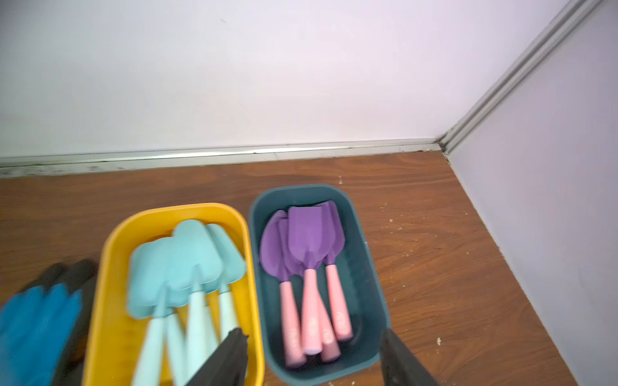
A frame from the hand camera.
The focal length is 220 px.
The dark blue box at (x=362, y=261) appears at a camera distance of 0.34 m.
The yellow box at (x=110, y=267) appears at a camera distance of 0.25 m.
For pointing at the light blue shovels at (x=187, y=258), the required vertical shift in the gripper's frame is down.
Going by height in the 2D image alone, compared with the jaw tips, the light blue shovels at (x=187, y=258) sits higher.
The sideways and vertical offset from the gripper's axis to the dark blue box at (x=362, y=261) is 0.08 m to the right and 0.13 m down.
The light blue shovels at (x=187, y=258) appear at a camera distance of 0.28 m.
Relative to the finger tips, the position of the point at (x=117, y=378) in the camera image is lower.
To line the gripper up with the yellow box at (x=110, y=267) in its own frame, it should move 0.23 m to the left and 0.08 m down.
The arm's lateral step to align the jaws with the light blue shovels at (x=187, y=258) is 0.16 m to the left.
